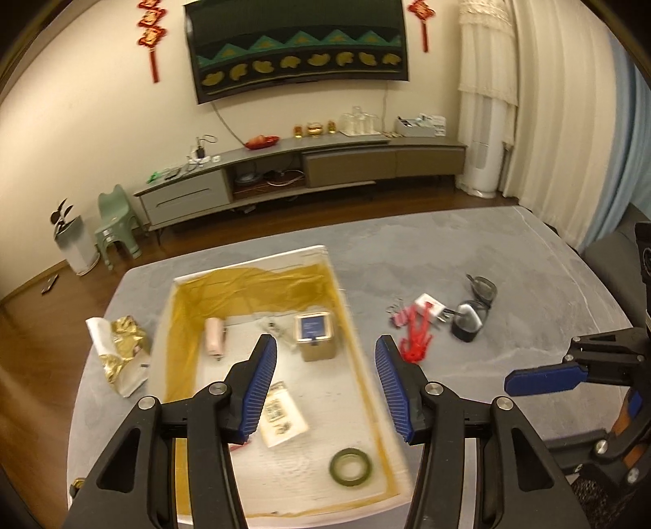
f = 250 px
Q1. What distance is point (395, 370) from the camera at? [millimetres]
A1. 91

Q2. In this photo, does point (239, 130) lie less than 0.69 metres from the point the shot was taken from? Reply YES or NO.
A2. NO

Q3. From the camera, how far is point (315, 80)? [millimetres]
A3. 1234

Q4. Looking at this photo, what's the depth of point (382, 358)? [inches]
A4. 4.3

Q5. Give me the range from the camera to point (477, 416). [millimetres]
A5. 64

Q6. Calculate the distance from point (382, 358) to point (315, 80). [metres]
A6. 1.706

